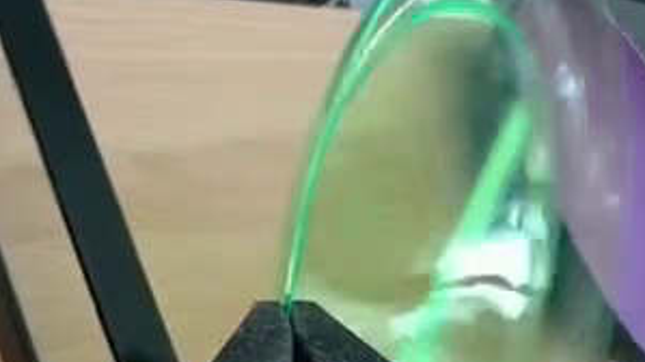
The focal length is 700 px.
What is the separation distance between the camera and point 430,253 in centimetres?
15.9

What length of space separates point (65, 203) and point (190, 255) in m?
0.058

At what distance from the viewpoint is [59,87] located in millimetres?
114

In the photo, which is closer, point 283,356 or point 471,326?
point 283,356

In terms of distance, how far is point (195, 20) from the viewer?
0.200m

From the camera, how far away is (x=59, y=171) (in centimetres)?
10.9

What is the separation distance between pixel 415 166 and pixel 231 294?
54 mm

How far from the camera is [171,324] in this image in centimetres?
15.1

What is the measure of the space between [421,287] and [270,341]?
75 mm

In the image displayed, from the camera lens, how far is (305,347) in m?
0.087

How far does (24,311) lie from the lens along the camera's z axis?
12.5 cm

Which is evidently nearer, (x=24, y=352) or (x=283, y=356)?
(x=283, y=356)

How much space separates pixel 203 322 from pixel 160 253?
0.019 meters

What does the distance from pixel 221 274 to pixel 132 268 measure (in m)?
0.059

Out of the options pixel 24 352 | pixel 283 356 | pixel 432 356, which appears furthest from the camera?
pixel 432 356

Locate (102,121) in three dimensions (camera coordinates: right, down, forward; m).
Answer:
(-0.052, -0.014, 0.159)

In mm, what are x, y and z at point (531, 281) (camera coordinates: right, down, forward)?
(53, 26, 187)

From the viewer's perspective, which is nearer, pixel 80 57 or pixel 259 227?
pixel 80 57

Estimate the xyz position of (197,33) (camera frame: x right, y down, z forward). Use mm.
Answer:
(-36, -42, 198)

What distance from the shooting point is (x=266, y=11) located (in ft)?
0.752

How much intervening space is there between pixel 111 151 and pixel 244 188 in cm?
4.2

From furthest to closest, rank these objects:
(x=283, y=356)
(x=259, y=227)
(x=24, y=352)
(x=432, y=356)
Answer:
(x=259, y=227) → (x=432, y=356) → (x=24, y=352) → (x=283, y=356)

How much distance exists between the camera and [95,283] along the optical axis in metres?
0.106
